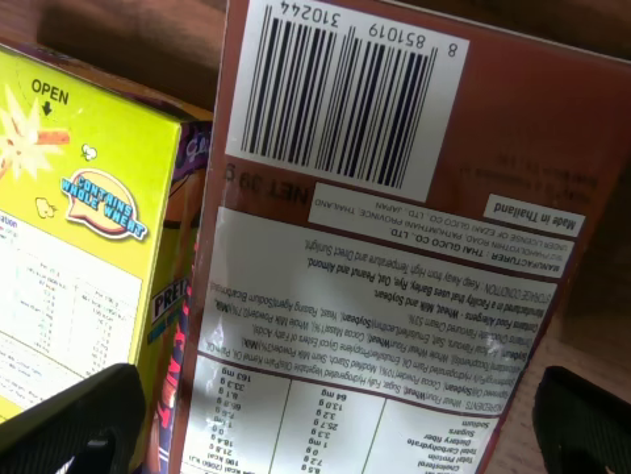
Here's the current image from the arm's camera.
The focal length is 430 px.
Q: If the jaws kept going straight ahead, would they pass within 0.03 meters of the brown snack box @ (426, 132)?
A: No
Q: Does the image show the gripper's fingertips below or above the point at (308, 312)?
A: Below
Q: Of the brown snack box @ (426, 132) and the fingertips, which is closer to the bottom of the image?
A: The fingertips
